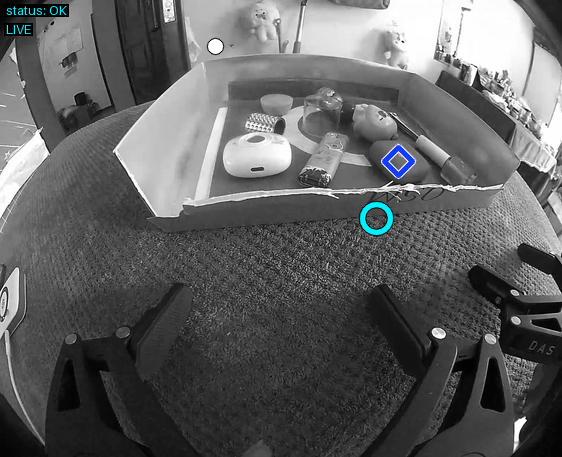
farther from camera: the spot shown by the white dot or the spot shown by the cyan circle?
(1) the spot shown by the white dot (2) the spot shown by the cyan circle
(1) the spot shown by the white dot

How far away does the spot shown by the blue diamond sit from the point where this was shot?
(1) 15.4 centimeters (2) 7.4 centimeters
(1) 15.4 centimeters

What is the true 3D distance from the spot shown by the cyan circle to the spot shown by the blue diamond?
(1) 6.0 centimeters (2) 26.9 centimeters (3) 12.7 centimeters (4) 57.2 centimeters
(1) 6.0 centimeters

